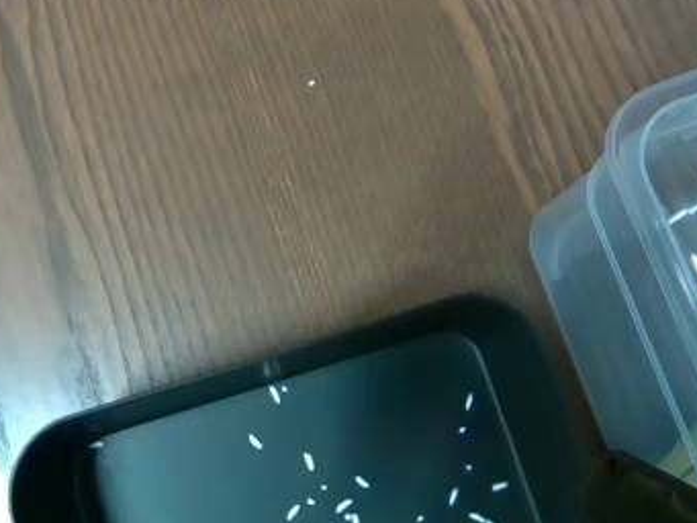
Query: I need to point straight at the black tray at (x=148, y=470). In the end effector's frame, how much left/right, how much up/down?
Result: left by 0.046 m and down by 0.115 m
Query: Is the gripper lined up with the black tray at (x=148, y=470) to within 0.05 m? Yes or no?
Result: no
